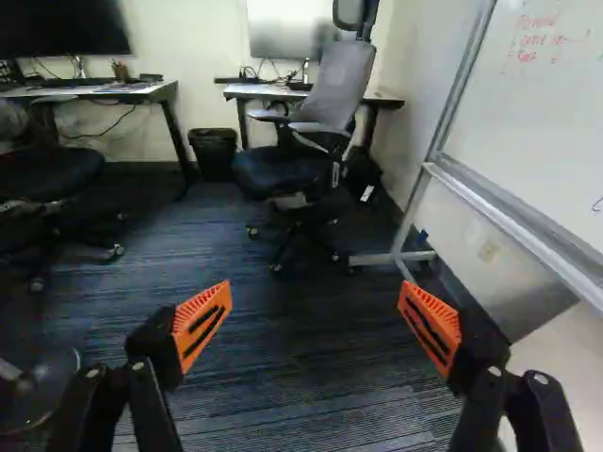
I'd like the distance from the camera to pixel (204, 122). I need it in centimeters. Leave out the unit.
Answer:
200
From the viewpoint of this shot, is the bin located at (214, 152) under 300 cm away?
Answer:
yes
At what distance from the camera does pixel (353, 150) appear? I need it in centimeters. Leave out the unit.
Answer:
229
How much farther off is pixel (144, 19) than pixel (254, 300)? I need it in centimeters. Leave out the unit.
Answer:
31
